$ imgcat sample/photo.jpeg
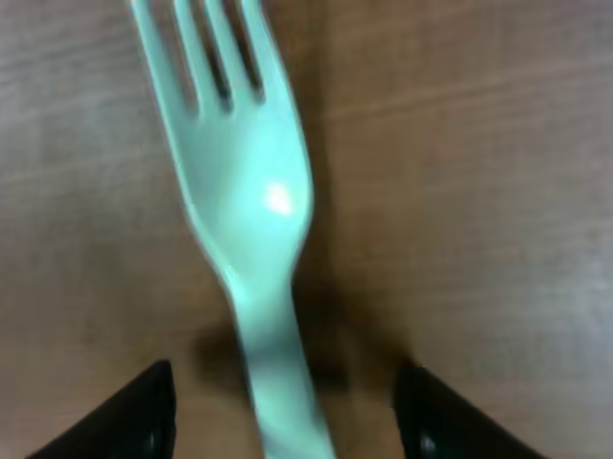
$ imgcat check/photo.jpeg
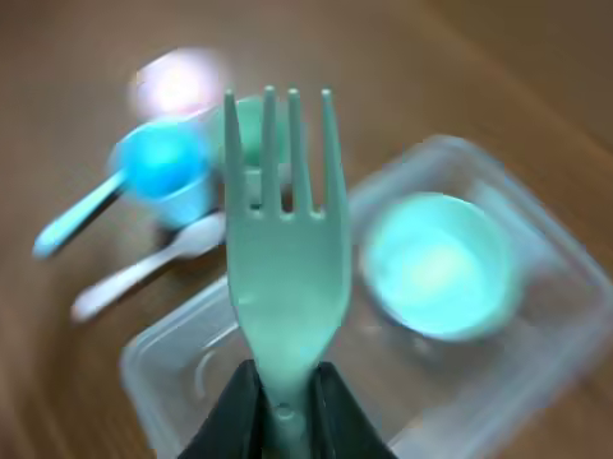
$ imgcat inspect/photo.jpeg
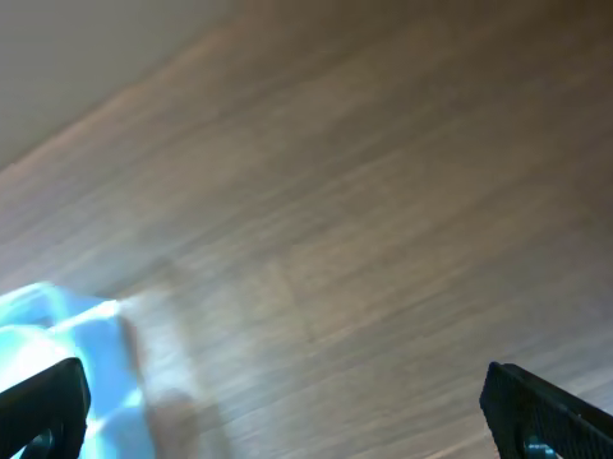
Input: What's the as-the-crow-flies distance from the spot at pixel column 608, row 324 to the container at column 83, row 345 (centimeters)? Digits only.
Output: 44.9
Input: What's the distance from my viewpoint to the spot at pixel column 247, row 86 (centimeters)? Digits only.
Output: 47.1
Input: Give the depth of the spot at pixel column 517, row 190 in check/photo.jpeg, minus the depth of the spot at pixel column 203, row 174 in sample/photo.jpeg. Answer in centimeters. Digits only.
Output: 24.8
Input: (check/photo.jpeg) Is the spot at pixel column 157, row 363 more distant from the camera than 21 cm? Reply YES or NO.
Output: YES
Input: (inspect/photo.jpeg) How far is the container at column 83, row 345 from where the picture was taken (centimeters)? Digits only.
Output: 36.2
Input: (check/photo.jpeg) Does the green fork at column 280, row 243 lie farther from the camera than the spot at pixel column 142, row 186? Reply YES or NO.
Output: NO
